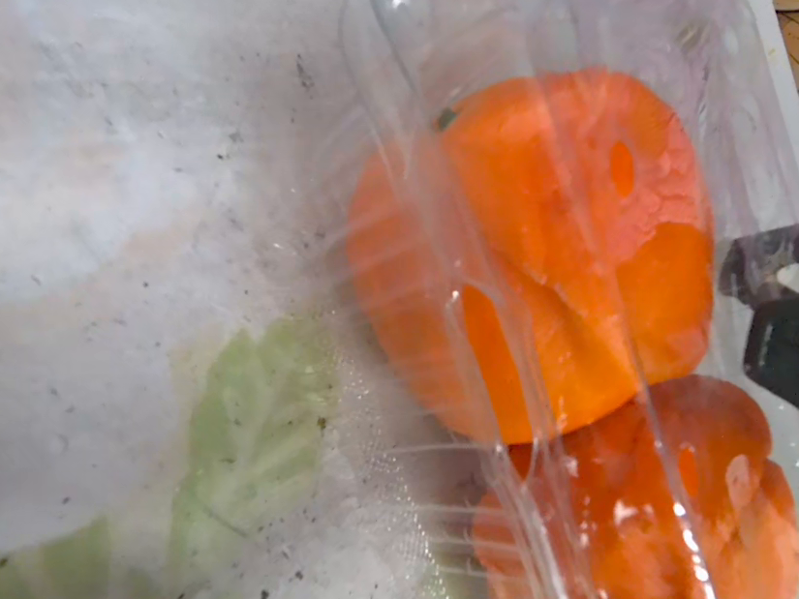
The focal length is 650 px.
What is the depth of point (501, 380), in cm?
12.3
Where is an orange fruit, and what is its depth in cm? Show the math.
Pixel: (568, 195)
Edge pixels: (462, 101), (619, 405)
Size in pixels = sqrt((619 - 462)^2 + (405 - 101)^2) = 342 px
Physical size: about 6.4 cm
Distance = focal length * physical size / size in pixels = 650 * 6.4 / 342 = 12.2 cm
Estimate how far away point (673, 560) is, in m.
0.13
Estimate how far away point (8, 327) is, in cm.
9.8
